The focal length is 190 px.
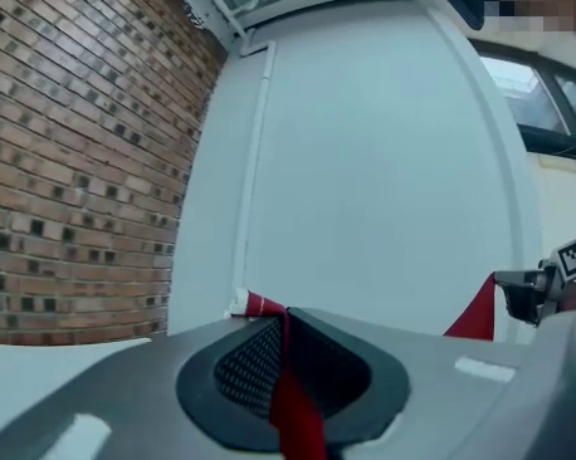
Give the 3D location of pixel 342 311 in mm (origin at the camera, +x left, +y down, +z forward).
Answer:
(-161, 239, 531)

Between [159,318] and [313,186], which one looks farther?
[159,318]

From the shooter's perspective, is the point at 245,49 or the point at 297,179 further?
the point at 245,49

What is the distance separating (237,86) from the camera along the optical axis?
87.4 cm

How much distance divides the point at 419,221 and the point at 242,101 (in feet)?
3.101

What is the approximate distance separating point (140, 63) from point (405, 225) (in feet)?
3.899

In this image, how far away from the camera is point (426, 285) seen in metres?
0.456

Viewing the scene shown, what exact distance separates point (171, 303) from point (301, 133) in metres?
0.948

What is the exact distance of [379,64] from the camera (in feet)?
1.979

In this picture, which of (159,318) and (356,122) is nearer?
(356,122)

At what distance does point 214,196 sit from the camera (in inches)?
30.72

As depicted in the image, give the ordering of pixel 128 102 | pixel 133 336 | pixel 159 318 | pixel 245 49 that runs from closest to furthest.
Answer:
pixel 128 102 → pixel 133 336 → pixel 159 318 → pixel 245 49

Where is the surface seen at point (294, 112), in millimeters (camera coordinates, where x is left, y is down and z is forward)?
(-33, -490, 709)

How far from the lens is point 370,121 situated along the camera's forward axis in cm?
58.8

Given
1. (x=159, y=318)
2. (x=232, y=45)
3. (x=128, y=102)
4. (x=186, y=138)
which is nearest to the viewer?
(x=128, y=102)

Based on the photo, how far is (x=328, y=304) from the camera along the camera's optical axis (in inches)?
21.63

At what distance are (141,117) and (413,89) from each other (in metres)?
1.088

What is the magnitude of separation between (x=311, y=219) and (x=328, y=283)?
0.209 metres

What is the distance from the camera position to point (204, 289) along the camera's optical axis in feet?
2.368

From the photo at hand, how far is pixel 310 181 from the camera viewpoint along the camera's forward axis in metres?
0.636

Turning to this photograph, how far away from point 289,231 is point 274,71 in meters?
0.855

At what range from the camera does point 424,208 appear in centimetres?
49.1

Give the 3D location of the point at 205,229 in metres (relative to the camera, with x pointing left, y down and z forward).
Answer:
(0.351, 0.000, 0.769)
